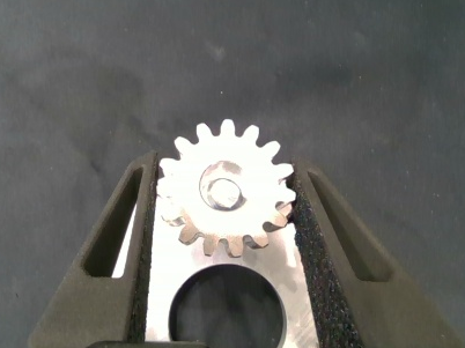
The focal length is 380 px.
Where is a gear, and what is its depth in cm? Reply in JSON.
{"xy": [222, 189], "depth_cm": 11.6}
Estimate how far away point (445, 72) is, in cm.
18.2
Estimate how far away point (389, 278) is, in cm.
7.8
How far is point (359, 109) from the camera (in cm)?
17.9
